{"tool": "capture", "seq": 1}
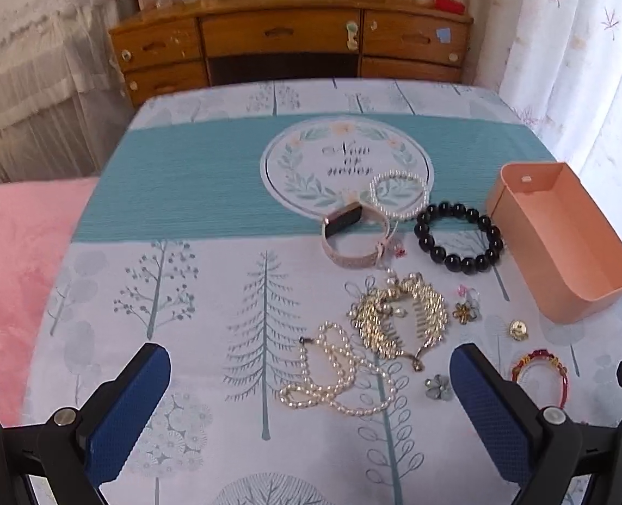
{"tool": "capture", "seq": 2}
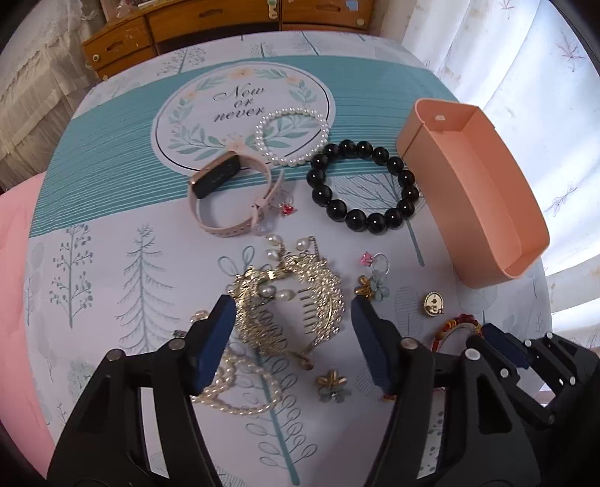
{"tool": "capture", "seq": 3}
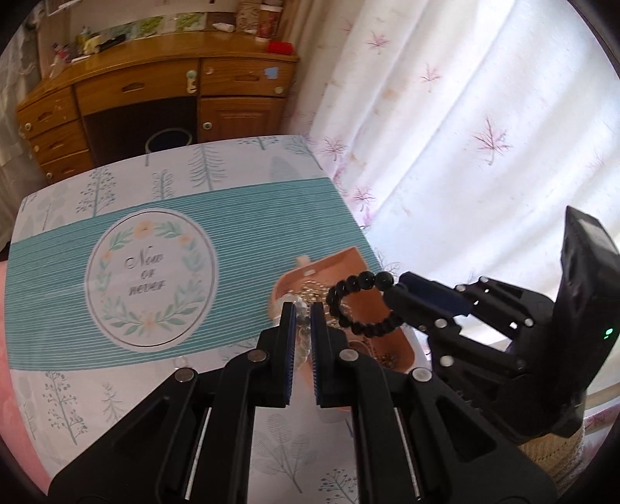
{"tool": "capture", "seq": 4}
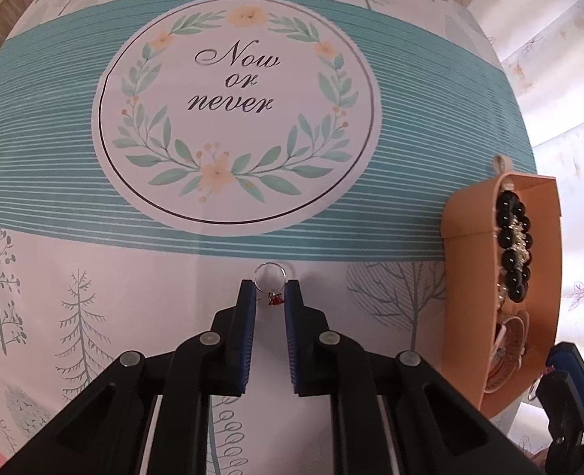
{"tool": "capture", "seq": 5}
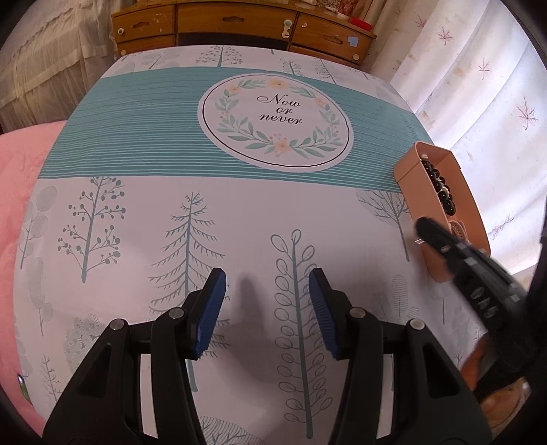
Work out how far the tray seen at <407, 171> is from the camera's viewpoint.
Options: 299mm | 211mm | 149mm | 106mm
211mm
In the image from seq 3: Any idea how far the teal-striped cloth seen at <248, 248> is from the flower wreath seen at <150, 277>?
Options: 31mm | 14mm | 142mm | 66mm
142mm
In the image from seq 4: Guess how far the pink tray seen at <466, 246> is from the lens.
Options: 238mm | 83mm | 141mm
141mm
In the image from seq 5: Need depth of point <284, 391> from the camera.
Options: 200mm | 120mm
120mm
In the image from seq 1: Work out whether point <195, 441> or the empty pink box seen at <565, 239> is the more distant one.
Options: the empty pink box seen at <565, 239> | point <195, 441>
the empty pink box seen at <565, 239>
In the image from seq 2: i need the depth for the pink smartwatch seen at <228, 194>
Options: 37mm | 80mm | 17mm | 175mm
175mm
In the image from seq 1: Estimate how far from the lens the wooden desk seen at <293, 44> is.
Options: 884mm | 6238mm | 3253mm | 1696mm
884mm
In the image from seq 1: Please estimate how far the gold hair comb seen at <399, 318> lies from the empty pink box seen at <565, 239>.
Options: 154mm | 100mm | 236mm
236mm
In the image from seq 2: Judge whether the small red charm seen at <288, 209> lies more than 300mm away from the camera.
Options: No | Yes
No
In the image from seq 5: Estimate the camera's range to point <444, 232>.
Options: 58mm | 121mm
121mm
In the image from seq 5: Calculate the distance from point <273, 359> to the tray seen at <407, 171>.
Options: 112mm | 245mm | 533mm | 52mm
245mm
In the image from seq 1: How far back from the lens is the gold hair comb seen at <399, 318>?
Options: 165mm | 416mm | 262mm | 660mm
262mm
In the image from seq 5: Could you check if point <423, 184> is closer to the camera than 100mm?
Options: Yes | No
No
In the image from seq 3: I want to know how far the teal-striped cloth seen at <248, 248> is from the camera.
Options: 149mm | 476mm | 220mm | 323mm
323mm
